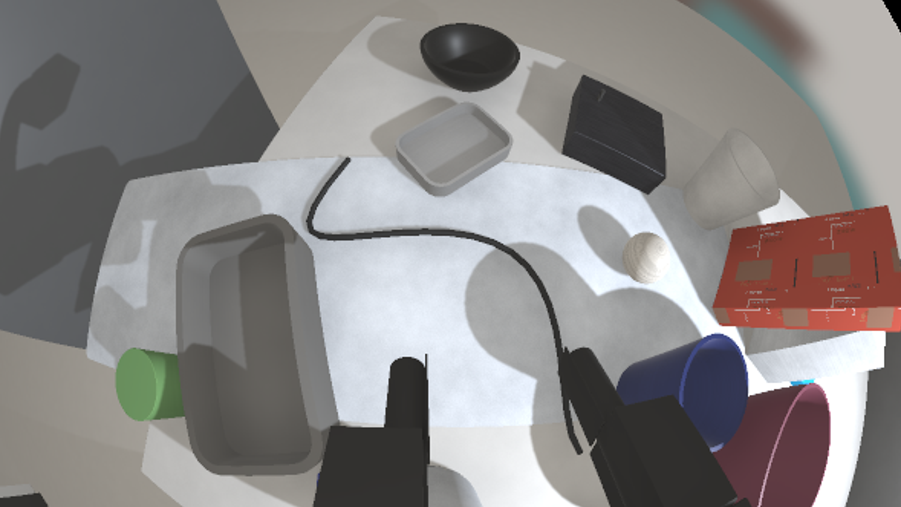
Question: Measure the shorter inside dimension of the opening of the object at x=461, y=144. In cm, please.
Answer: around 5.7cm

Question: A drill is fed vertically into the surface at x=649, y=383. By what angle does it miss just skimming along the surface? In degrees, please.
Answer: around 8 degrees

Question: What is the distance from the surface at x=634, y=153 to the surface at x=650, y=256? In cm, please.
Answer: around 9.6cm

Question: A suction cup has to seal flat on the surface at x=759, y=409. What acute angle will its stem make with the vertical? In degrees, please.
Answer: around 85 degrees

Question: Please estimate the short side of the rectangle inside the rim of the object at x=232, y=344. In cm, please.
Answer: around 8.4cm

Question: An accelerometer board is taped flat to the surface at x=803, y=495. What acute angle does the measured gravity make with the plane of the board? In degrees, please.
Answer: around 3 degrees

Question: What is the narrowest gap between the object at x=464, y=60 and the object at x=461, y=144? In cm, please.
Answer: around 1.5cm

